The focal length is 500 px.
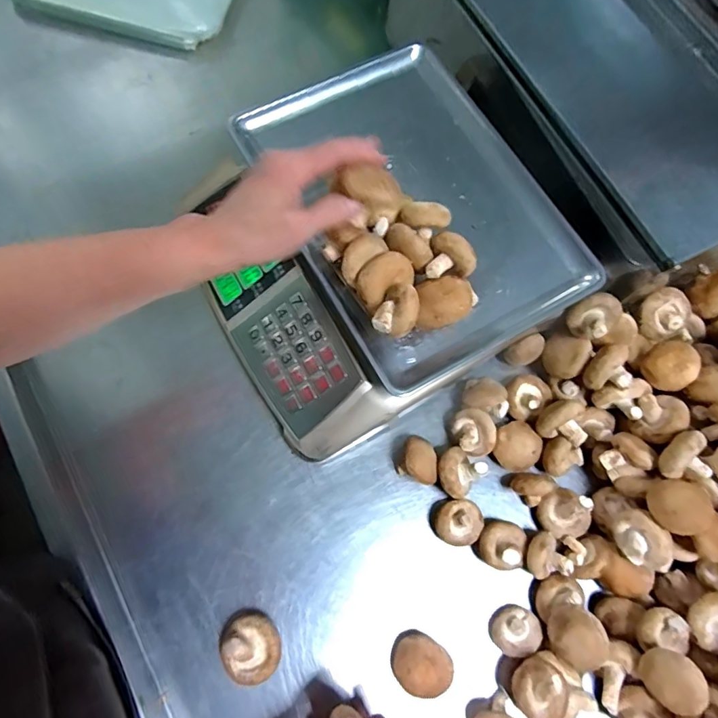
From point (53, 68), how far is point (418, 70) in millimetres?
947

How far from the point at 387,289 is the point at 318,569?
0.278 meters

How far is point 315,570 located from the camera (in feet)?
1.582

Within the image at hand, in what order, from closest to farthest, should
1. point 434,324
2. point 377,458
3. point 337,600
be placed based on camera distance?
point 434,324 < point 337,600 < point 377,458

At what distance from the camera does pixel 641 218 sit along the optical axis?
440mm

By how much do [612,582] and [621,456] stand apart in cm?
12.1

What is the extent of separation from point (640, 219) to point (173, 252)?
39.2 centimetres

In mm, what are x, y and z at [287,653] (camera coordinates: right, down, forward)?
(-65, 269, 452)

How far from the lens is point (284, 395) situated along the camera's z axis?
501 mm

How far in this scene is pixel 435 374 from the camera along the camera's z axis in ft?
1.431

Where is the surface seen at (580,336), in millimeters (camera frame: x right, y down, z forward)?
(223, -23, 502)

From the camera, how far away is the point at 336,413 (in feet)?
1.563

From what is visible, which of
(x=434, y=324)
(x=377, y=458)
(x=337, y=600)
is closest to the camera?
(x=434, y=324)

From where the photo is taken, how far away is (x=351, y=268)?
439mm

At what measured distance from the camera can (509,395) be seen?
52.7 centimetres

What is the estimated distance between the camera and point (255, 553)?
48.0 centimetres

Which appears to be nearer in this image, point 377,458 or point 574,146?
point 574,146

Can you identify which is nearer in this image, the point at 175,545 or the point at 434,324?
the point at 434,324

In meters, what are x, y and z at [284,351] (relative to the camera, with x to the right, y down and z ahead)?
(-0.075, -0.008, 0.503)

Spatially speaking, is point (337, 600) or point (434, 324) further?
point (337, 600)

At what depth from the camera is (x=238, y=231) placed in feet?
1.127

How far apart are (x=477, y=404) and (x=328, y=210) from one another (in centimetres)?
25.9

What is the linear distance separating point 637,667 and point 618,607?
0.052 m
